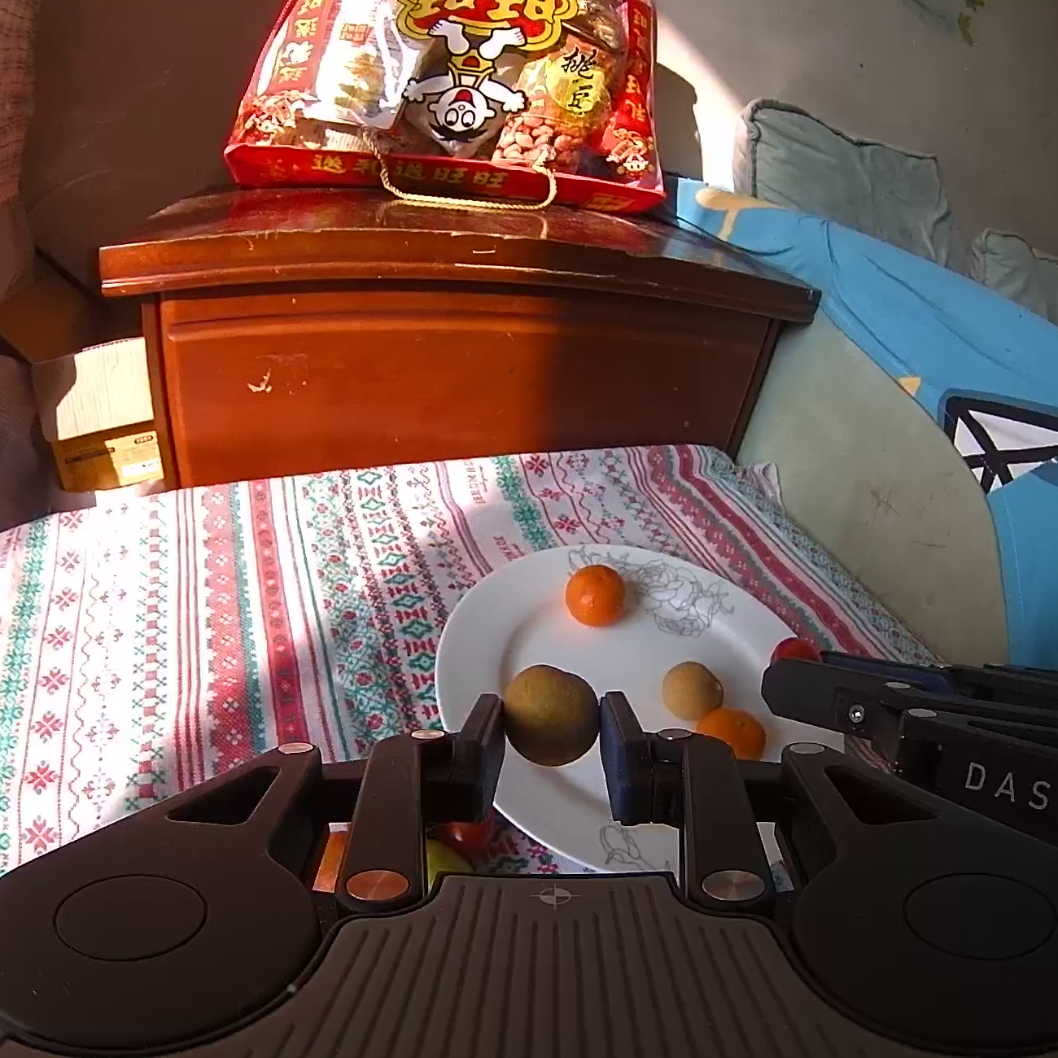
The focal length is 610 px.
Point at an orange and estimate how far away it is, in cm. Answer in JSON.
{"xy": [594, 592], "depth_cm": 31.0}
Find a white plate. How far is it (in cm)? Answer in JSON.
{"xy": [513, 622], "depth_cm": 30.6}
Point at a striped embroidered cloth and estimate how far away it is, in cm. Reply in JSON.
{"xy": [124, 652], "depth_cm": 24.5}
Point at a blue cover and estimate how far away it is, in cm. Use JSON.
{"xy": [987, 369], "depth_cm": 29.6}
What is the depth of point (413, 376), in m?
0.37
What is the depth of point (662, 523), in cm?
41.9
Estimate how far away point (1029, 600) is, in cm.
28.7
